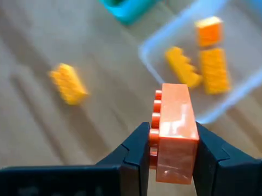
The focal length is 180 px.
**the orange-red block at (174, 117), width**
approximately 22 millimetres

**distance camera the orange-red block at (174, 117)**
approximately 93 millimetres

